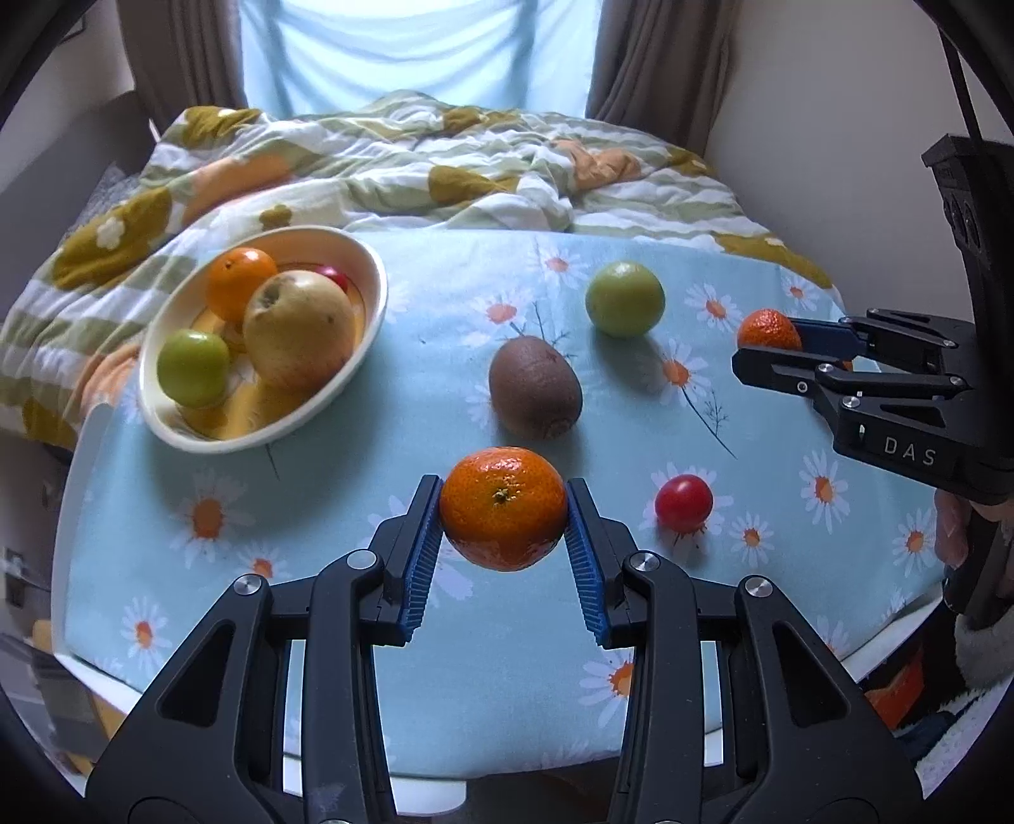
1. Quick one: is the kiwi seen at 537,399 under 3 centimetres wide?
No.
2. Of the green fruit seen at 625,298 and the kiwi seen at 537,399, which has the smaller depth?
kiwi
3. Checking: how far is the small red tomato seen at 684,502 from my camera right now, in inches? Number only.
7.3
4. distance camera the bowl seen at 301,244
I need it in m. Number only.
0.276
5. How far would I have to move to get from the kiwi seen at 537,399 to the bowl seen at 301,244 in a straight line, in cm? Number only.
23.4
